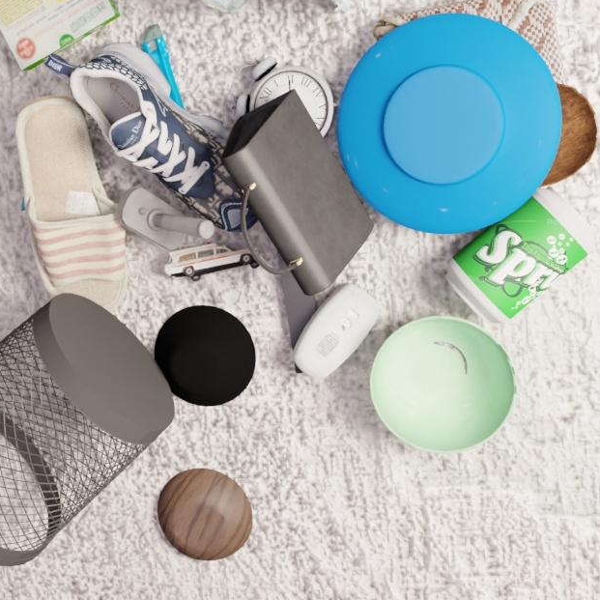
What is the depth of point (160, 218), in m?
0.94
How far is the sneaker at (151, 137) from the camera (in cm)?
94.3
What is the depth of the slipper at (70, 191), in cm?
100.2
